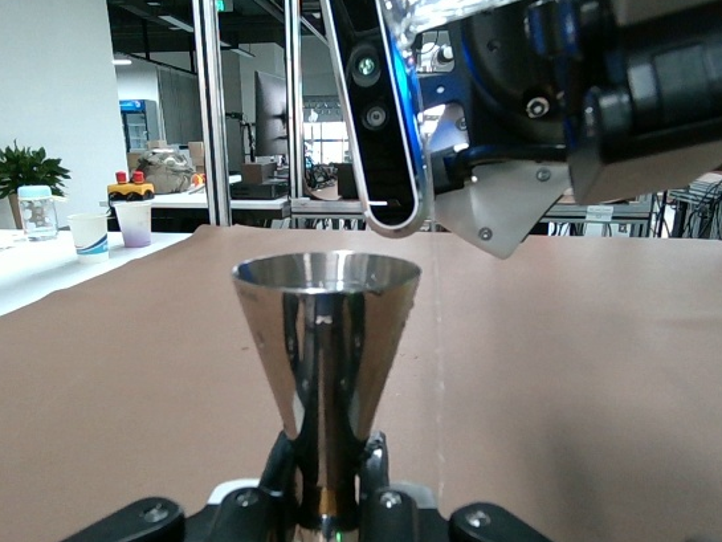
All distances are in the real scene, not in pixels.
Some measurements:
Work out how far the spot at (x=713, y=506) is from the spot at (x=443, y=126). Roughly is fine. About 27 centimetres, straight-line.
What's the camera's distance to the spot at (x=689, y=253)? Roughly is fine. The depth is 93 centimetres.
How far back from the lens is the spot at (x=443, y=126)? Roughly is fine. That's 23 centimetres.
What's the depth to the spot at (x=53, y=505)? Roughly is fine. The camera is 30 centimetres from the spot at (x=53, y=505).
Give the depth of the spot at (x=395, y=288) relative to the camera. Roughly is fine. I'd estimate 12 centimetres.
